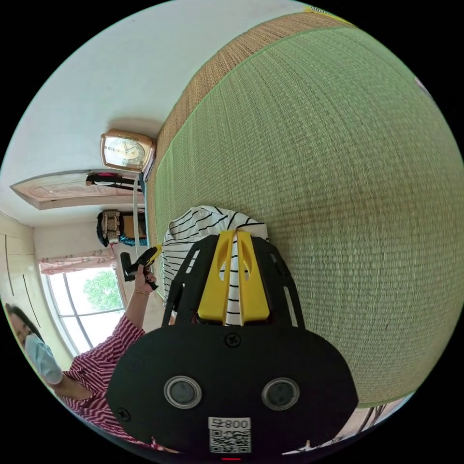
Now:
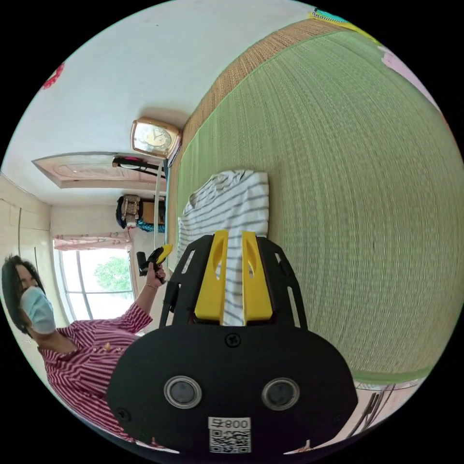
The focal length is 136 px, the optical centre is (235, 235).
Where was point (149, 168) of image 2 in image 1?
[124, 183]
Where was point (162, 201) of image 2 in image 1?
[142, 213]
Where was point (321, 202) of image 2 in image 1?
[342, 276]
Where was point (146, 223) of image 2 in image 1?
[129, 237]
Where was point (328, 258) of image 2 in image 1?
[340, 333]
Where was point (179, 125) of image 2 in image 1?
[151, 135]
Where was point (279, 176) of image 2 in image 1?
[285, 229]
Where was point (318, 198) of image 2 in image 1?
[339, 271]
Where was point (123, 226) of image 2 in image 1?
[105, 244]
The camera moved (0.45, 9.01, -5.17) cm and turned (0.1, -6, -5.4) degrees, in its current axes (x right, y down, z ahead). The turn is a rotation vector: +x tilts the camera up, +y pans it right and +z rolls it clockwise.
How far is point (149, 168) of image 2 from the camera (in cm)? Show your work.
Same point in image 1: (124, 183)
Lens distortion: too large to triangulate
Depth ≈ 93.1 cm
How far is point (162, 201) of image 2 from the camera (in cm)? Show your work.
Same point in image 1: (142, 213)
Lens distortion: too large to triangulate
Depth ≈ 185.6 cm
